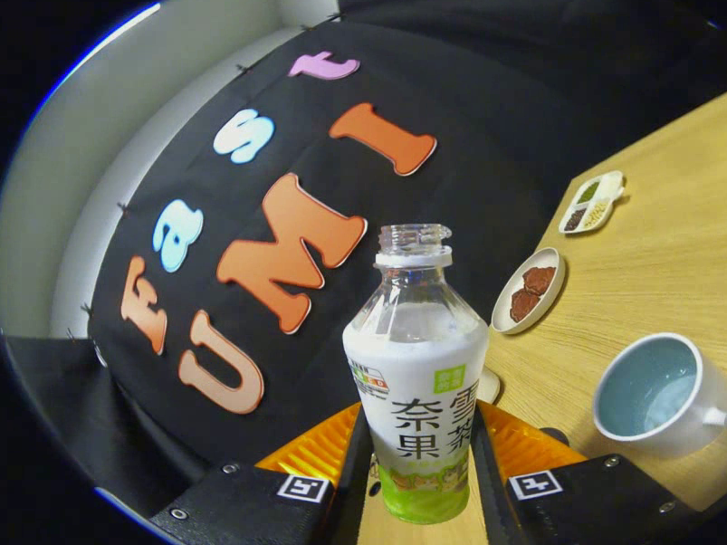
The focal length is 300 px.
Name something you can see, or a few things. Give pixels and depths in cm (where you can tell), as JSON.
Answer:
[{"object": "white cup", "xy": [662, 396]}, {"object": "juice bottle", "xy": [417, 378], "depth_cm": 9.3}, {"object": "wooden table", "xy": [703, 243]}, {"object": "small oval dish", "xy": [529, 290], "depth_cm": 45.8}, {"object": "divided dish", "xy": [592, 203], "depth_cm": 42.8}]

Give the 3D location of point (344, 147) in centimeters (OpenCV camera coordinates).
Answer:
(-6.7, -39.6, 75.7)

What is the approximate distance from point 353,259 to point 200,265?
0.461 metres

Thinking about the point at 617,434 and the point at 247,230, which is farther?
the point at 247,230

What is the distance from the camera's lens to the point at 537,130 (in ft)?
2.256

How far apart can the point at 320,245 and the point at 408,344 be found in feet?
2.109

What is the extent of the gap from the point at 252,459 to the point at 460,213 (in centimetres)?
101.3

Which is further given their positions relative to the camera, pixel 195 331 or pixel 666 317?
pixel 195 331

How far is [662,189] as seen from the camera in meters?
0.239

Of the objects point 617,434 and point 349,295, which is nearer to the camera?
point 617,434

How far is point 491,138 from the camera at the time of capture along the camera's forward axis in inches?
27.78

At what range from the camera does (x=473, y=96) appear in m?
0.732

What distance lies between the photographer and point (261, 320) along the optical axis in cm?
72.2

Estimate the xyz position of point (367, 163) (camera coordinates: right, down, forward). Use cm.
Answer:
(-0.1, -33.0, 74.0)

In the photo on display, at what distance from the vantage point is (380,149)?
0.742m

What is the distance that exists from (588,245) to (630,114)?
916mm

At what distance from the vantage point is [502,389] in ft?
1.157

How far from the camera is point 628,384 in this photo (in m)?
0.098
